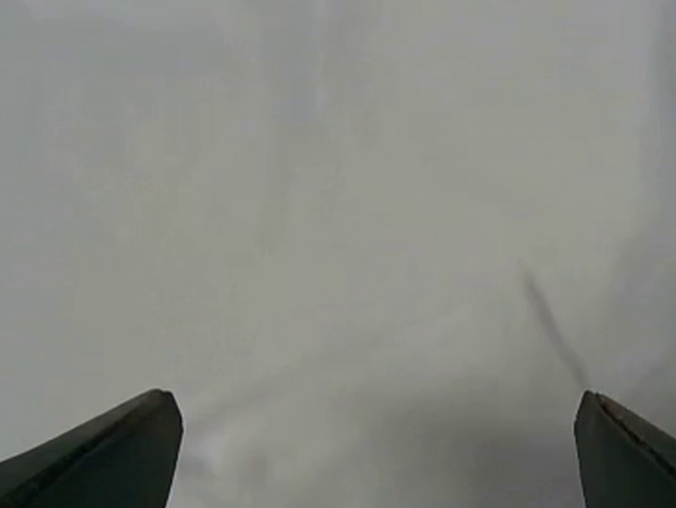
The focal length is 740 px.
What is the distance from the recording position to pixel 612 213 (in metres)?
0.222

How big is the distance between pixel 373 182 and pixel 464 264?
42 millimetres

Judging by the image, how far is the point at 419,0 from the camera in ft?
0.802

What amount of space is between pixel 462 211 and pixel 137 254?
0.434ft

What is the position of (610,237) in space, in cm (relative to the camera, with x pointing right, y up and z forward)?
(8.4, 0.5, 22.3)

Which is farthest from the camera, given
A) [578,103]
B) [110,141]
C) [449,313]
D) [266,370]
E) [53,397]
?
[53,397]

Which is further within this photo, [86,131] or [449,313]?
[86,131]

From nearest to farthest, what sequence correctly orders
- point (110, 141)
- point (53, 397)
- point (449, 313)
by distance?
point (449, 313) < point (110, 141) < point (53, 397)

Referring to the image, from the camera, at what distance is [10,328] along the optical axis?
33.0 cm

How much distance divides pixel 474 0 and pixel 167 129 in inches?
4.82

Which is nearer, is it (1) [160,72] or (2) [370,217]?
(2) [370,217]

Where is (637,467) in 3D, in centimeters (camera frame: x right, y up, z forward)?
(4.6, -3.2, 10.7)

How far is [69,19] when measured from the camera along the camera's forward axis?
1.000 ft

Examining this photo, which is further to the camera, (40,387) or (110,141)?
(40,387)

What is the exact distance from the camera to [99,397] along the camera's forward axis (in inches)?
12.30

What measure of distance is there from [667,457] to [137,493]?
0.087m

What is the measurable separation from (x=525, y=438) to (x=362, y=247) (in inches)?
3.35

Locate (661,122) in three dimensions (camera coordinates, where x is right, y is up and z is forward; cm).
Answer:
(9.5, 3.9, 21.5)

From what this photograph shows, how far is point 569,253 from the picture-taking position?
228mm

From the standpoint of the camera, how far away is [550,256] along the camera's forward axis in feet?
0.757

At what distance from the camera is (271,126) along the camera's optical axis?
0.886 ft

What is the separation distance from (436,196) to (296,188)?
0.170 feet

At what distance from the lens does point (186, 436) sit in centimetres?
29.5
